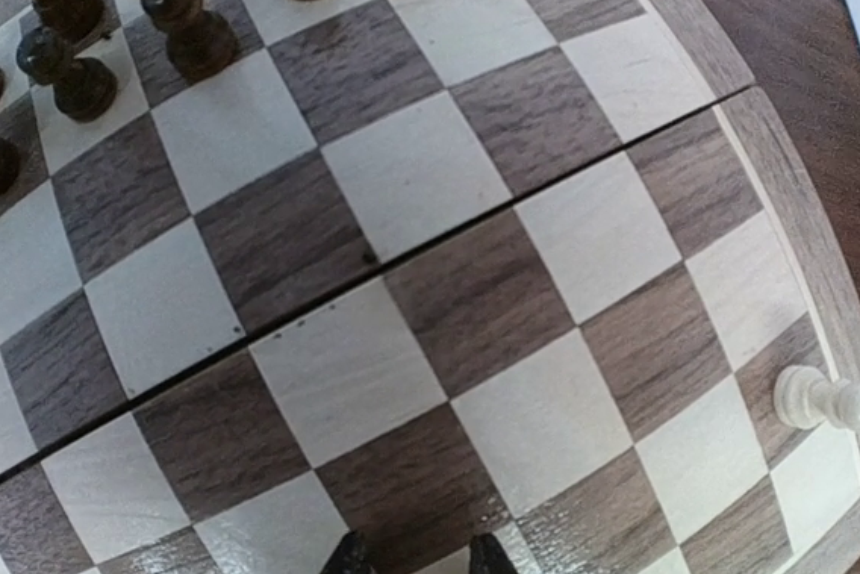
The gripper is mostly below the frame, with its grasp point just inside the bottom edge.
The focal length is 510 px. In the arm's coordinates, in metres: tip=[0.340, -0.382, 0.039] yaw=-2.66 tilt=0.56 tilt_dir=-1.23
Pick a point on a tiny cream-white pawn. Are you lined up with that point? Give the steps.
Tiny cream-white pawn: at (807, 399)
Going straight down, the gripper lands at: (421, 551)
Gap right in the image ≈ 0.089 m
Gap up in the image ≈ 0.028 m
Image right, in the arm's axes = (cos(yaw), sin(yaw)) = (cos(-2.66), sin(-2.66)) = (-0.886, -0.463)
Image up, in the arm's axes = (-sin(yaw), cos(yaw)) = (0.463, -0.886)
Move = gap right × image right + gap up × image up = 0.089 × (-0.886, -0.463) + 0.028 × (0.463, -0.886) = (-0.066, -0.066) m
Goal = tip + move = (0.340, -0.382) + (-0.066, -0.066) = (0.274, -0.448) m
Length of the move = √((-0.066)² + (-0.066)²) = 0.093 m
Lined up (within 0.02 m)? 0.093 ≥ 0.02, so no
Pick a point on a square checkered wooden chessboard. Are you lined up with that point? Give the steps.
Square checkered wooden chessboard: at (548, 382)
Going straight down, the gripper lands at: (421, 551)
Gap right in the image ≈ 0.026 m
Gap up in the image ≈ 0.035 m
Image right, in the arm's axes = (cos(yaw), sin(yaw)) = (cos(-2.66), sin(-2.66)) = (-0.886, -0.463)
Image up, in the arm's axes = (-sin(yaw), cos(yaw)) = (0.463, -0.886)
Move = gap right × image right + gap up × image up = 0.026 × (-0.886, -0.463) + 0.035 × (0.463, -0.886) = (-0.007, -0.043) m
Goal = tip + move = (0.340, -0.382) + (-0.007, -0.043) = (0.333, -0.425) m
Length of the move = √((-0.007)² + (-0.043)²) = 0.044 m
Lined up (within 0.02 m)? 0.044 ≥ 0.02, so no
